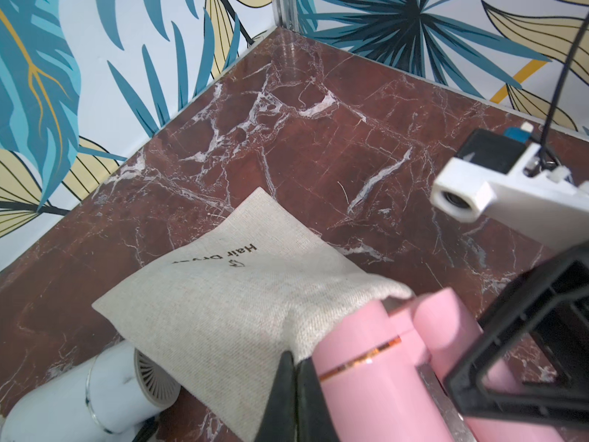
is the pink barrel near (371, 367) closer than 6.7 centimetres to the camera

no

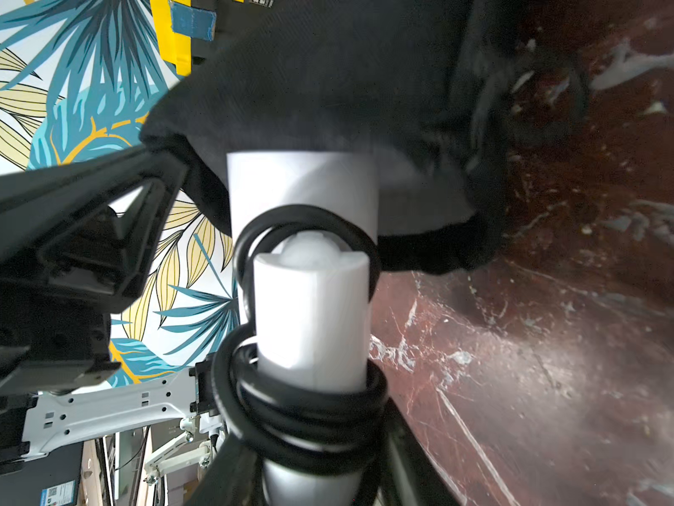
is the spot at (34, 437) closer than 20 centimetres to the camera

no

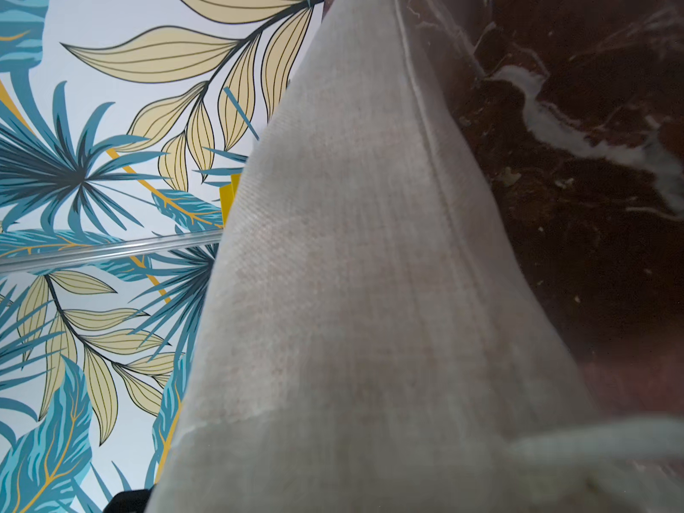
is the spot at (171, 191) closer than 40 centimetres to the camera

no

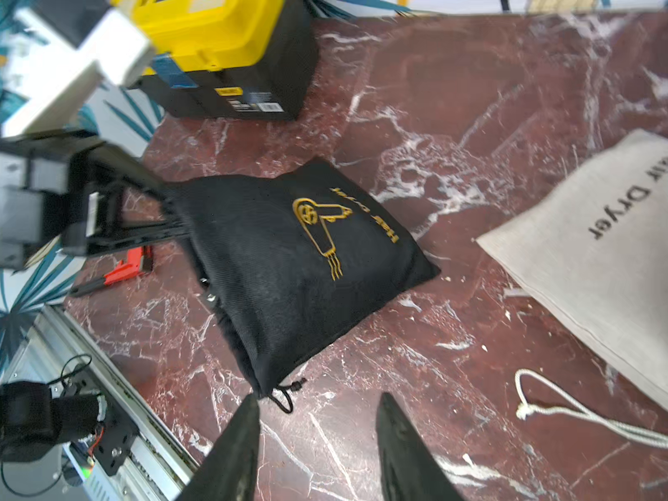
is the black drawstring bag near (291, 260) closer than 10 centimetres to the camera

no

